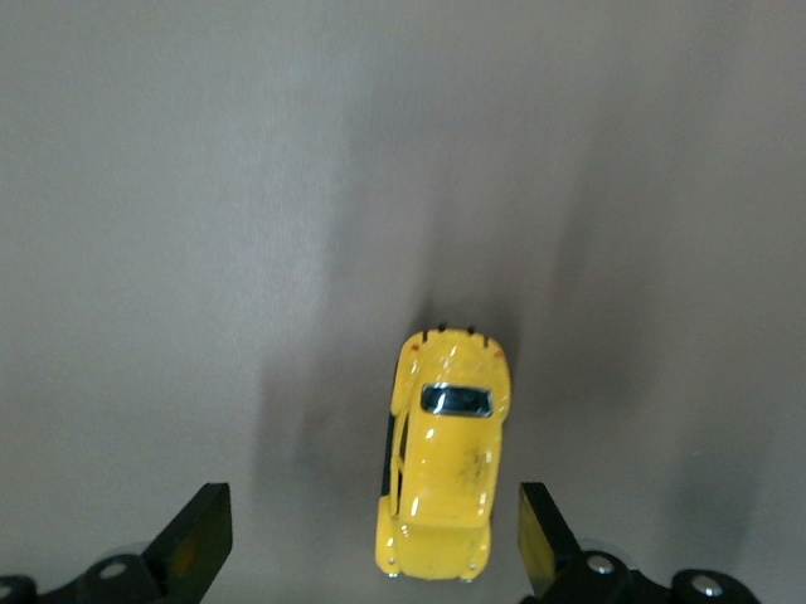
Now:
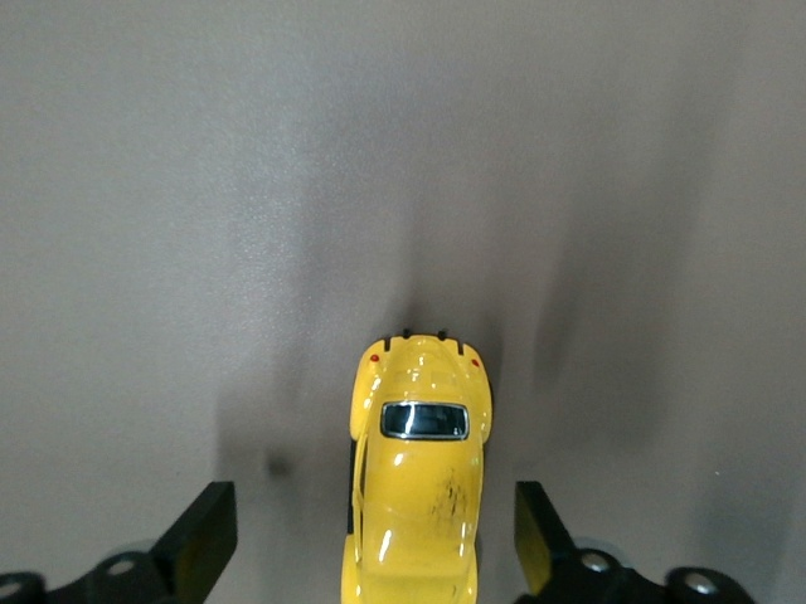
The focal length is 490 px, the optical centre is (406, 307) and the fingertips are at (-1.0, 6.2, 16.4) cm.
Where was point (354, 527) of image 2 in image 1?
[391, 487]
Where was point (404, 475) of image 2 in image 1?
[437, 443]
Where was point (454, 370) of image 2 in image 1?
[480, 360]
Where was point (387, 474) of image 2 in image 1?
[423, 443]
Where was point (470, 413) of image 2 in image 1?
[493, 396]
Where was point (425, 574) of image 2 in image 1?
[450, 525]
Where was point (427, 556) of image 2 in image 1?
[454, 510]
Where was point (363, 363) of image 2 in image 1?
[404, 351]
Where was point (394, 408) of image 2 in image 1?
[430, 390]
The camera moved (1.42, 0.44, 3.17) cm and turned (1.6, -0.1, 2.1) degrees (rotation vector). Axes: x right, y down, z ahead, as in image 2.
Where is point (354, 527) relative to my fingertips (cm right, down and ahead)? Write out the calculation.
Match in image 1: (391, 487)
Lens distortion: small
Without the rotation = (391, 487) rotated by (-1.6, 0.1, -2.1) degrees = (399, 503)
Shift in x = 399 - 354 = 45 px
Pixels from centre = 399 - 406 = -7 px
Depth = (focal length * move right - pixels from centre * move ahead) / shift = (490 * 1.42 - (-7) * 3.17) / 45 = (695.8 - (-22.19)) / 45 = 717.99 / 45 = 16.0 cm
Right of the camera = (x - centre x) * depth / focal length = (354 - 406) * 16.0 / 490 = -1.7 cm
Down from the camera = (y - centre y) * depth / focal length = (527 - 307) * 16.0 / 490 = 7.2 cm
From the fingertips = (right, down, depth) - fingertips = (-1.7, 7.2, 16.0) - (-1.0, 6.2, 16.4) = (-0.7, 1.0, -0.4) cm
Would the fingertips close on that exact spot? yes
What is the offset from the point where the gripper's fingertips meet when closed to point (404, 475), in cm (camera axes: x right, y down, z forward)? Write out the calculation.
Match in image 1: (437, 443)
Lens distortion: small
Without the rotation = (437, 443) rotated by (-1.6, 0.1, -2.1) degrees = (443, 457)
Shift in x = 443 - 404 = 39 px
Pixels from centre = 443 - 406 = 37 px
Depth = (focal length * move right - pixels from centre * move ahead) / shift = (490 * 1.42 - 37 * 3.17) / 39 = (695.8 - 117.29) / 39 = 578.51 / 39 = 14.8 cm
Right of the camera = (x - centre x) * depth / focal length = (404 - 406) * 14.8 / 490 = -0.1 cm
Down from the camera = (y - centre y) * depth / focal length = (475 - 307) * 14.8 / 490 = 5.1 cm
From the fingertips = (right, down, depth) - fingertips = (-0.1, 5.1, 14.8) - (-1.0, 6.2, 16.4) = (0.9, -1.1, -1.6) cm
Would the fingertips close on that exact spot? maybe
